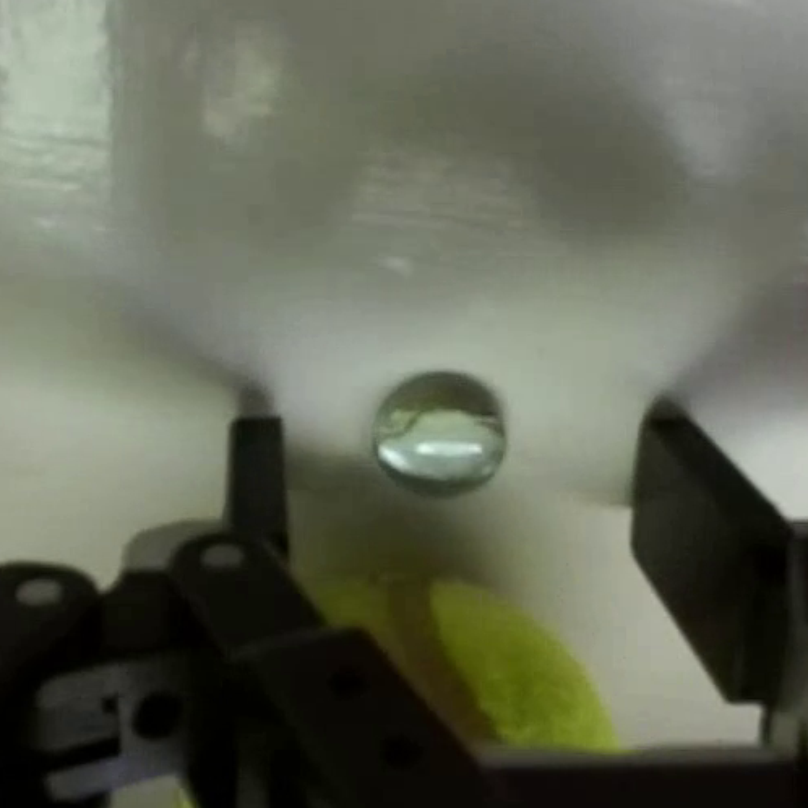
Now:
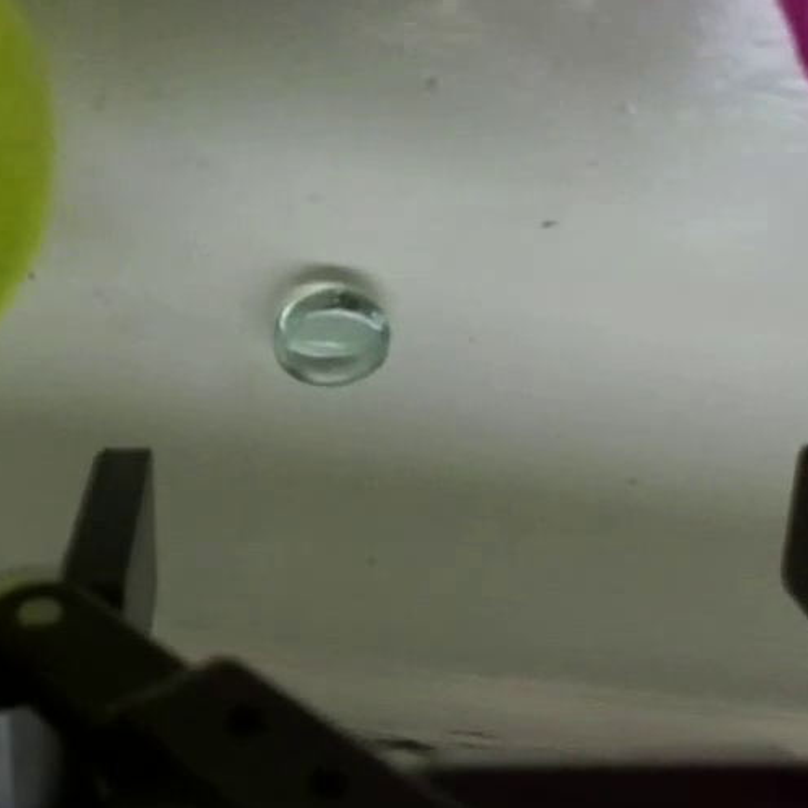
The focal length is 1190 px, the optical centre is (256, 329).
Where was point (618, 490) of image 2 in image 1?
out of view
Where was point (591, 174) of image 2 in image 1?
out of view
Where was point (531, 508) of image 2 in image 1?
out of view
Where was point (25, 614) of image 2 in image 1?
on the gripper
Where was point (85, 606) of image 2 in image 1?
on the gripper
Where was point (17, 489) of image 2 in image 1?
out of view
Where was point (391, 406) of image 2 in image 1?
hidden
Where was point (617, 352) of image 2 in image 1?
out of view
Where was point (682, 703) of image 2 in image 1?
out of view
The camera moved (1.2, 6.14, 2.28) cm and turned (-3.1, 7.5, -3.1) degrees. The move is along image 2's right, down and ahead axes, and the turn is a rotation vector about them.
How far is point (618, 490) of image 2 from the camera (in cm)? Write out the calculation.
In image 1: out of view, so can't triangulate
Estimated depth ≈ 22.1 cm
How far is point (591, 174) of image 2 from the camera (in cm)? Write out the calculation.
In image 1: out of view, so can't triangulate
Estimated depth ≈ 17.7 cm
